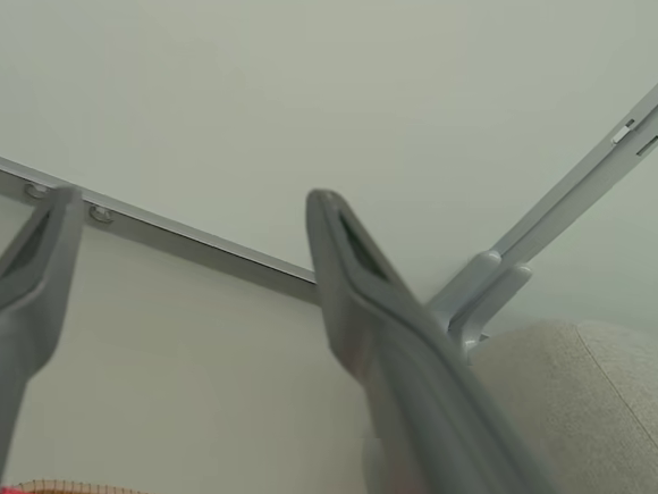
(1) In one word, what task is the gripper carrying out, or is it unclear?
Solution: Unclear
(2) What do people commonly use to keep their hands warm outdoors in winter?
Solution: Gloves or mittens
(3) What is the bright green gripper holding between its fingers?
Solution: The gripper is grey, and its fingers are empty.
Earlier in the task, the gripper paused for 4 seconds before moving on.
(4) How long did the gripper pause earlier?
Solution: 4 seconds
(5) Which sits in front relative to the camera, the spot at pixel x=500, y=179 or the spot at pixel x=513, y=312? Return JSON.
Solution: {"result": "spot at pixel x=500, y=179"}
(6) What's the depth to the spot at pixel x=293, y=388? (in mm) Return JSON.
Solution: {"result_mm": 820}
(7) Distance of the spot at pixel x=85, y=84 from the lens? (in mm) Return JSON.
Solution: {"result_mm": 608}
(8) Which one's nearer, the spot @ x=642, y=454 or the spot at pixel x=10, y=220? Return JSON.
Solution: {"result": "spot @ x=642, y=454"}
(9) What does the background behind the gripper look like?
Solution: It is mostly plain, pale, smooth surfaces crossed by a metal rail.
